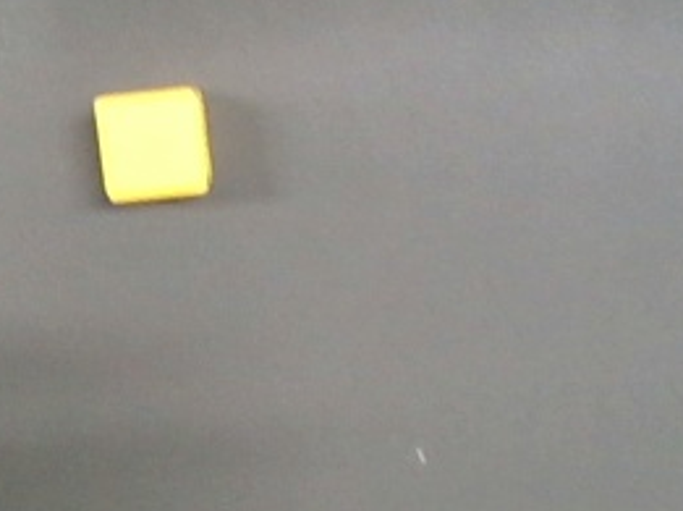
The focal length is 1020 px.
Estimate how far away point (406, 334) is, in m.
0.557
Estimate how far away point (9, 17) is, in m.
0.541
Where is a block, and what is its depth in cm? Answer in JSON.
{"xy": [158, 145], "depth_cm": 49.6}
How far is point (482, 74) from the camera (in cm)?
53.7
